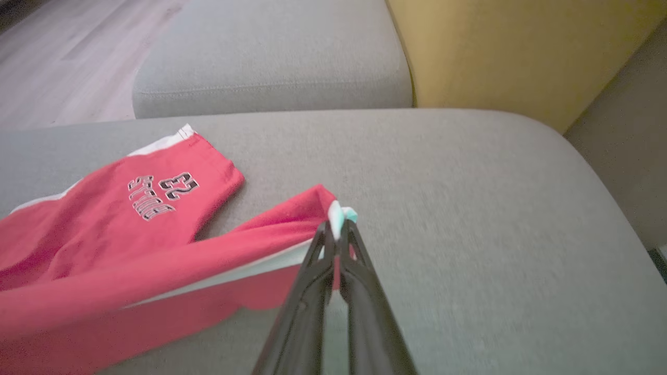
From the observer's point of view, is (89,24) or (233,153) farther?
(89,24)

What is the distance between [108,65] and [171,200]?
1522mm

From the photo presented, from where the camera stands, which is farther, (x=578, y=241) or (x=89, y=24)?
(x=89, y=24)

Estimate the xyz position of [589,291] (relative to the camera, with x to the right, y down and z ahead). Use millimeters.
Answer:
(221, 72, 215)

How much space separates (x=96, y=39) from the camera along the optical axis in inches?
54.48

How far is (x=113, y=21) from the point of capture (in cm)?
151.0

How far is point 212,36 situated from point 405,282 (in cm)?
60.0

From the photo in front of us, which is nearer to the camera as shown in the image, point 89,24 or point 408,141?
point 408,141

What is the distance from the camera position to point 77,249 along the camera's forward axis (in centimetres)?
21.5

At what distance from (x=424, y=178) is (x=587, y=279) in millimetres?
171

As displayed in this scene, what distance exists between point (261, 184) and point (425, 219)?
17.4cm

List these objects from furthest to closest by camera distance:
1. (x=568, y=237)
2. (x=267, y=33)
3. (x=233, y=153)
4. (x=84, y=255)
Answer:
(x=267, y=33) > (x=233, y=153) > (x=568, y=237) > (x=84, y=255)

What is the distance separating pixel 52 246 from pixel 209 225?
0.14 metres

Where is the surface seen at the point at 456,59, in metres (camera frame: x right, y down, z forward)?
(0.193, -0.237, 0.402)

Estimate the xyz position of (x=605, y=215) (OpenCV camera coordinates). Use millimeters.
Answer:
(292, 7, 265)

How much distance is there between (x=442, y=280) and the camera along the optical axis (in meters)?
0.22

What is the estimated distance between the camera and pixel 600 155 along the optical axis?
0.45 m

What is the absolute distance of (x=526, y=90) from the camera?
1.346 ft

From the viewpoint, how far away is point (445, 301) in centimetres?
21.0

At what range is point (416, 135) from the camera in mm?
335

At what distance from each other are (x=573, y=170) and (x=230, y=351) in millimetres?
421

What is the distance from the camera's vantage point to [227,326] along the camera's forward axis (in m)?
0.20

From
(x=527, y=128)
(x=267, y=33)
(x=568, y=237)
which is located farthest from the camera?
(x=267, y=33)
